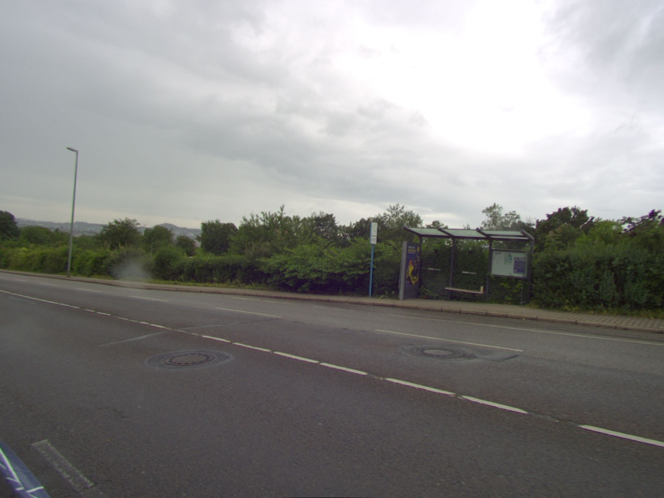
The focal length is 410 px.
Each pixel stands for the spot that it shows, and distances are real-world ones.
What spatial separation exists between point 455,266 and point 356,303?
4.88m

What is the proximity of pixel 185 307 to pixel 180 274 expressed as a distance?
1595cm

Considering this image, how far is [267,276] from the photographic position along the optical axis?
22634 mm

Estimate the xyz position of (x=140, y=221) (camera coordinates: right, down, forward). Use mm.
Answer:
(-19367, -2654, 41786)

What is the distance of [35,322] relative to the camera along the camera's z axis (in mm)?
7772

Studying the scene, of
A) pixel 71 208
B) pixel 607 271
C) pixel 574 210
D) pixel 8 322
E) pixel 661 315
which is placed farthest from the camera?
pixel 574 210

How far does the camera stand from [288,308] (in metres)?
11.8

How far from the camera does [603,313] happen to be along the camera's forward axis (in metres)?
12.9

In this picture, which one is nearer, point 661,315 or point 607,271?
point 661,315

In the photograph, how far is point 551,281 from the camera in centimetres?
1458

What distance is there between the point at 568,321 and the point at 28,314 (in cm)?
1361

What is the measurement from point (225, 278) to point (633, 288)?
18.9 metres

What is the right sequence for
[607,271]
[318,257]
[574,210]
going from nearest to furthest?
[607,271], [318,257], [574,210]

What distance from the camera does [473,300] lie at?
16041 millimetres

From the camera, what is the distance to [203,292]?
17285 mm

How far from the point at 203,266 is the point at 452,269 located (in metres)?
15.0

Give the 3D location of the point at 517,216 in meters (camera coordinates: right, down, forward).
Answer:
(32.76, -5.49, 73.33)

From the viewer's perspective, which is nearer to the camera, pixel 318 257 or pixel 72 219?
pixel 318 257

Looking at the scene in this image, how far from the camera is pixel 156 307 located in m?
10.5

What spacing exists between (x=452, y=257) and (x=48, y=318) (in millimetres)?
13895

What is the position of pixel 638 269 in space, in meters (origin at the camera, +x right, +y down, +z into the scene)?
(9.93, 0.65, 13.47)

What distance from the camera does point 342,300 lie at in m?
16.4

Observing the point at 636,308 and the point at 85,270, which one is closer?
the point at 636,308
